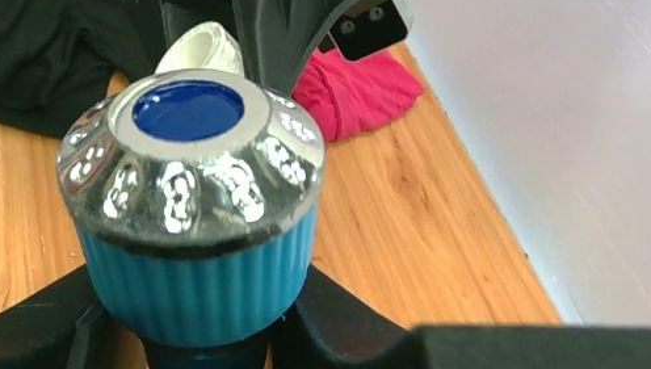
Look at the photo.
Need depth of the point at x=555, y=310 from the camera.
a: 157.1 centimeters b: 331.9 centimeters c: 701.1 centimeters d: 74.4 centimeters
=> d
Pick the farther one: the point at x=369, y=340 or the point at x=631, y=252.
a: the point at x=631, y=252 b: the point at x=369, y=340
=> a
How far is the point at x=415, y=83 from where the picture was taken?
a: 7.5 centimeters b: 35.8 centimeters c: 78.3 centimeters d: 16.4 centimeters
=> c
